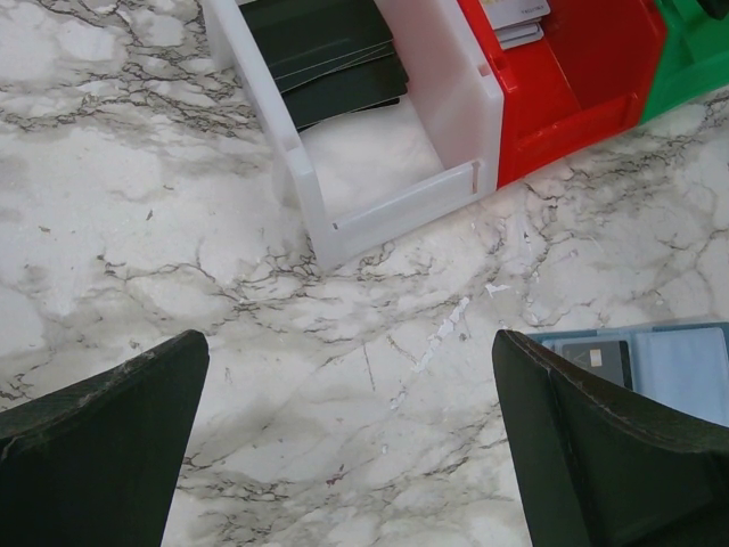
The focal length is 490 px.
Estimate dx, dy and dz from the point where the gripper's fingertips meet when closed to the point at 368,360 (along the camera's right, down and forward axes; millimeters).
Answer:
(6, 33, 155)

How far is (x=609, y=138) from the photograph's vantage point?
0.363 m

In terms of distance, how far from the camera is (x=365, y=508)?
0.291 metres

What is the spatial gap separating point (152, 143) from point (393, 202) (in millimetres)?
149

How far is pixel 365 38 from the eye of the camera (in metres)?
0.313

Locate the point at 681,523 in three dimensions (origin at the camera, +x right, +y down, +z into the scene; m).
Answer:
(0.040, 0.032, 0.061)

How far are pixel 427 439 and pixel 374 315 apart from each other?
0.084m

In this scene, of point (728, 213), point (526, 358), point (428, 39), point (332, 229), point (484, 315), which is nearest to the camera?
point (526, 358)

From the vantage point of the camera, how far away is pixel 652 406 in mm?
87

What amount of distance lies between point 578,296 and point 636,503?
0.290 meters

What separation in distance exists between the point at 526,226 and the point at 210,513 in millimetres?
267

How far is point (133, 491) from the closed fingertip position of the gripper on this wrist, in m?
0.069

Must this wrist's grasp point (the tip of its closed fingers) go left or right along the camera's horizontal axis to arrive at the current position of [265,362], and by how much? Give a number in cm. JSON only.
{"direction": "left", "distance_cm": 5.4}

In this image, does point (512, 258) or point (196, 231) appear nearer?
point (196, 231)

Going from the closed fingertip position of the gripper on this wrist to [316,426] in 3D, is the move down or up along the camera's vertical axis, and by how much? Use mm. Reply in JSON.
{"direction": "down", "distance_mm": 70}

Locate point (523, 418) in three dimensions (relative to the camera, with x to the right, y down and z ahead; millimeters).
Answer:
(40, 36, 121)

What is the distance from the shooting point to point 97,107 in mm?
293

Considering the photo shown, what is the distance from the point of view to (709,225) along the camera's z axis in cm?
37.0

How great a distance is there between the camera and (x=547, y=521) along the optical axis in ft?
0.346

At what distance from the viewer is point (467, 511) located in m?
0.303

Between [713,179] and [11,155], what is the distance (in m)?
0.482

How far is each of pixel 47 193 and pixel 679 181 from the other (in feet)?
1.413

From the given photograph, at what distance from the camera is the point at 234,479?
27.9 centimetres

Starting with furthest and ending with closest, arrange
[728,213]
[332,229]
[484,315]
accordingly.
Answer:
[728,213], [484,315], [332,229]

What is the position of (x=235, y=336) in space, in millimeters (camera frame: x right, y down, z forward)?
(-75, 37, 290)

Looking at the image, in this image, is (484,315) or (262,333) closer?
(262,333)

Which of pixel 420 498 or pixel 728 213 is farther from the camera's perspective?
pixel 728 213
